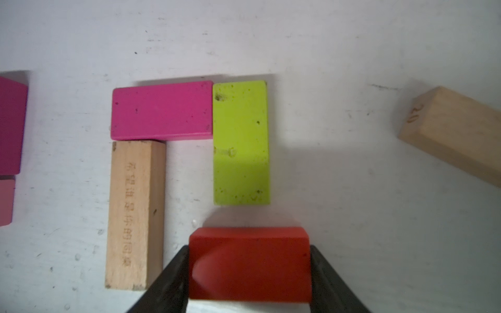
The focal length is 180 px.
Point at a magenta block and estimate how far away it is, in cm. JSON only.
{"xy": [162, 109], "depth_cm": 9.8}
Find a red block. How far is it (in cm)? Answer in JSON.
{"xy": [249, 264], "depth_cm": 8.4}
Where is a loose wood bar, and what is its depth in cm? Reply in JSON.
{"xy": [455, 132], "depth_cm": 8.3}
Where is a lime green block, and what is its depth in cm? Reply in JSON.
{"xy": [241, 140], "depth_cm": 9.2}
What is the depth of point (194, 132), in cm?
9.5
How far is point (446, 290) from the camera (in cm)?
9.0
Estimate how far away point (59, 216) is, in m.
0.116
